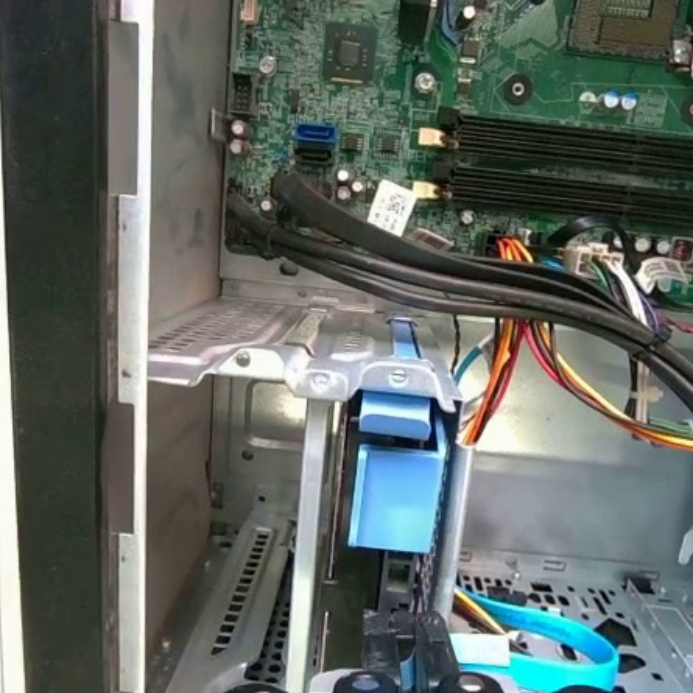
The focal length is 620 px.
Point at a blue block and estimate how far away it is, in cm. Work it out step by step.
Pixel: (399, 481)
Opposite edges: (355, 476), (441, 487)
Apparent span = sqrt((441 - 355)**2 + (487 - 476)**2) = 87 px
True span ~ 2.1 cm
Depth = focal length * true span / apparent span = 620 * 2.1 / 87 = 15.0 cm
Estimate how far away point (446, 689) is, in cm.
10.6
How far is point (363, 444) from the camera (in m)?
0.15
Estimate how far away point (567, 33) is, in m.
0.25
